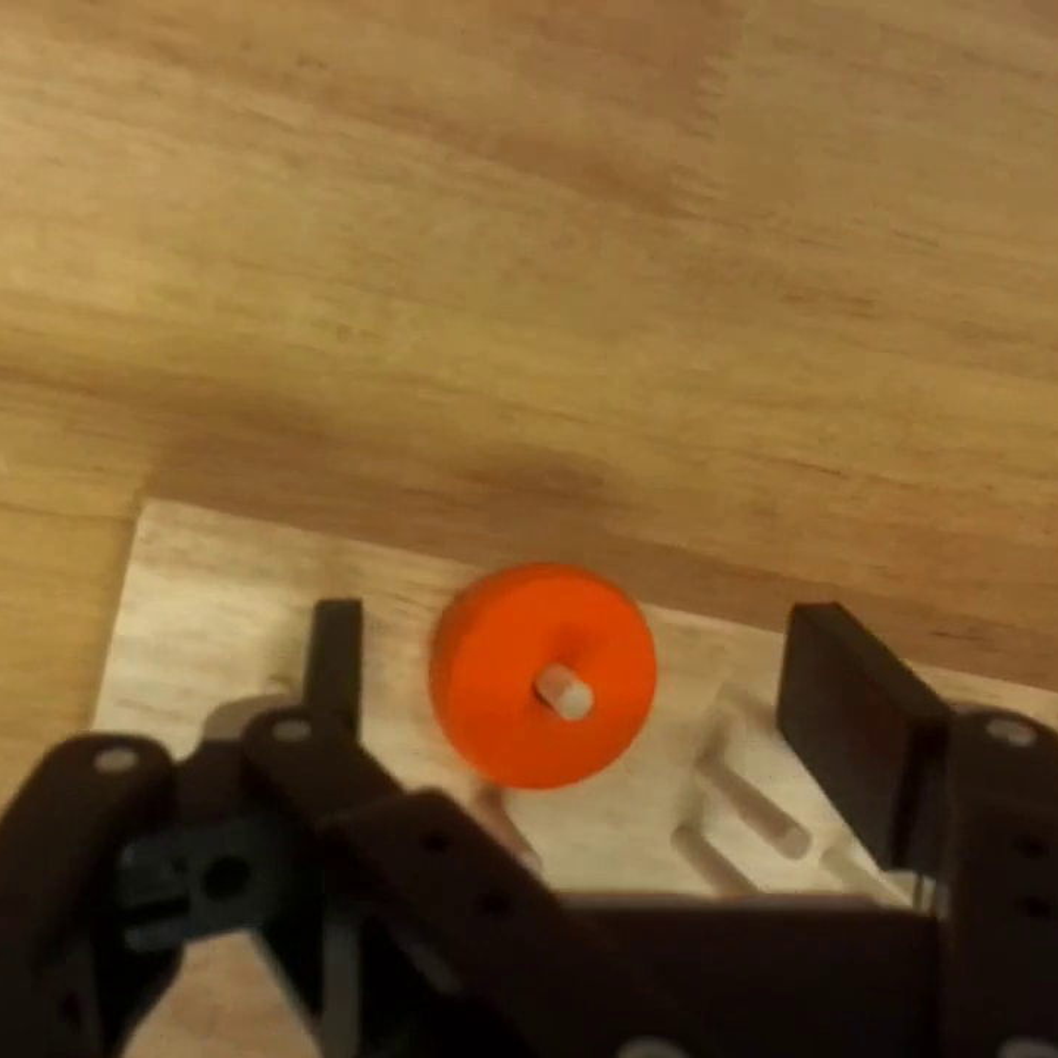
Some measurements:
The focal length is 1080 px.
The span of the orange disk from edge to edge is 3.6 cm.
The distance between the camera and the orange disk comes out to 16.2 cm.
